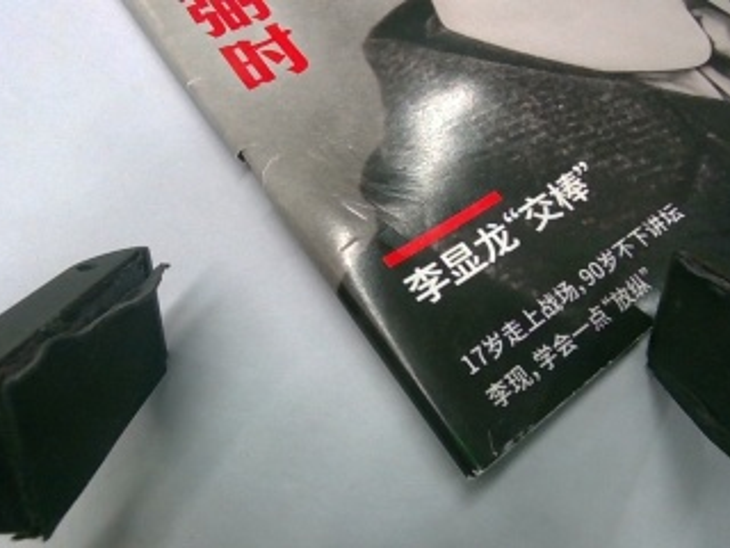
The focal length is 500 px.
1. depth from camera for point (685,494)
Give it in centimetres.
9.1 centimeters.
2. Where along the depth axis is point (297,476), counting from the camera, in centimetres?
9.0 centimeters.
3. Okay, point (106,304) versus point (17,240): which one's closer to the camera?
Point (106,304).
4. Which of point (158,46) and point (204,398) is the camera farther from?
Point (158,46).
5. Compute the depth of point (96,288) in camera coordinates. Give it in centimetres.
7.4 centimeters.
